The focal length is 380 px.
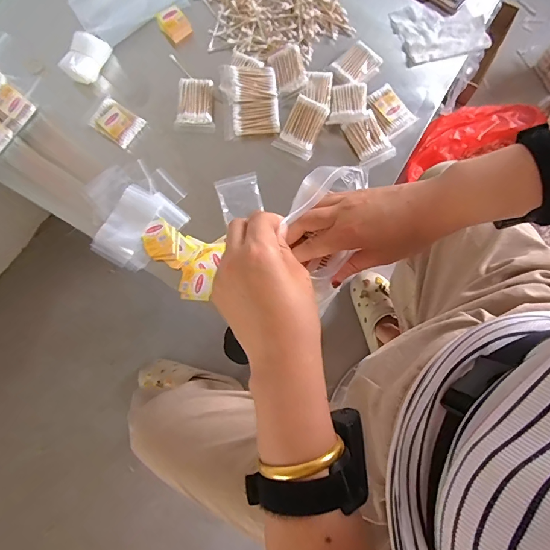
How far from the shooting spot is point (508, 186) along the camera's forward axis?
286 millimetres

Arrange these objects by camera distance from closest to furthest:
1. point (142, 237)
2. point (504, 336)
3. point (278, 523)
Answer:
1. point (278, 523)
2. point (504, 336)
3. point (142, 237)

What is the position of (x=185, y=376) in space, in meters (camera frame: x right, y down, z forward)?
(-0.218, 0.247, 0.916)

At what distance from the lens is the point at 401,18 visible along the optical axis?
0.66m

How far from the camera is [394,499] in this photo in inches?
13.19

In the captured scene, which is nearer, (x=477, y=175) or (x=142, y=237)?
(x=477, y=175)

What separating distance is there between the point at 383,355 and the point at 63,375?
880 millimetres

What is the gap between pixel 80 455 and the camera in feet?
3.10

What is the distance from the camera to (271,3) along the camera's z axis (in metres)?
0.66

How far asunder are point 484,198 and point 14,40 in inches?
33.81

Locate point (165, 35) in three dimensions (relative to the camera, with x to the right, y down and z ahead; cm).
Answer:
(-19.3, -42.1, 66.2)

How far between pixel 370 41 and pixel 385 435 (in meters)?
0.63

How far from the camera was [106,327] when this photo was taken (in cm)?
103.5

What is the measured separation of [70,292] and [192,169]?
2.011ft

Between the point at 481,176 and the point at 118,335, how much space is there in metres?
0.99

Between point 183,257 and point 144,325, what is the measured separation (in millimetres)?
606

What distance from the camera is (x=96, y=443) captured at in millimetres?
954

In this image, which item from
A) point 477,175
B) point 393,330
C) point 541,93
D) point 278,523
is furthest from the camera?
point 541,93

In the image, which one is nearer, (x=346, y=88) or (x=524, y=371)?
(x=524, y=371)

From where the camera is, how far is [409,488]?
31.6 centimetres

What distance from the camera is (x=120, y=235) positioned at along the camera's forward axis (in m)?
0.57

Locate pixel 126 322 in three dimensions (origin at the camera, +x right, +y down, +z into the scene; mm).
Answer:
(-423, 137, 1075)
